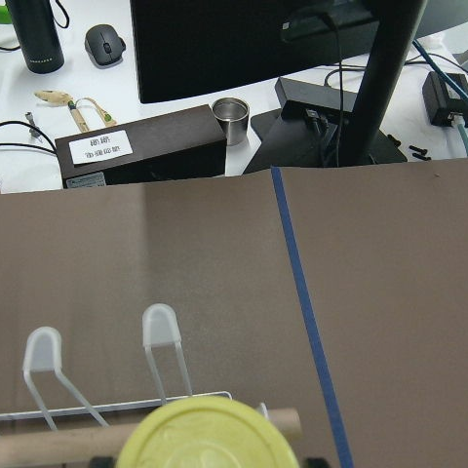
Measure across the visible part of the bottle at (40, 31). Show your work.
Real span ≈ 6.7 cm
Edges: (19, 39), (55, 27)
Span in pixels = √((55 - 19)² + (39 - 27)²) = 38 px
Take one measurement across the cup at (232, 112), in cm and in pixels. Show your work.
Real span ≈ 6.9 cm
Edges: (225, 97), (244, 139)
Span in pixels = √((244 - 225)² + (139 - 97)²) = 46 px
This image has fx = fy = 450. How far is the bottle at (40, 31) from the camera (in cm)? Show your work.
Depth = focal length × real span / span in pixels = 450 × 6.7 / 38 = 79.3 cm
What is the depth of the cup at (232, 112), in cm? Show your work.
Depth = focal length × real span / span in pixels = 450 × 6.9 / 46 = 67.5 cm
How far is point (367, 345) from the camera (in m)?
0.396
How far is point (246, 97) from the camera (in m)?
0.764
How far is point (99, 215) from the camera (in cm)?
49.8
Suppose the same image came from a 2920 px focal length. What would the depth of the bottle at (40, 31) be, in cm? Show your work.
Depth = focal length × real span / span in pixels = 2920 × 6.7 / 38 = 514.8 cm
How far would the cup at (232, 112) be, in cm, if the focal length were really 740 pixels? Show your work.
Depth = focal length × real span / span in pixels = 740 × 6.9 / 46 = 111.0 cm
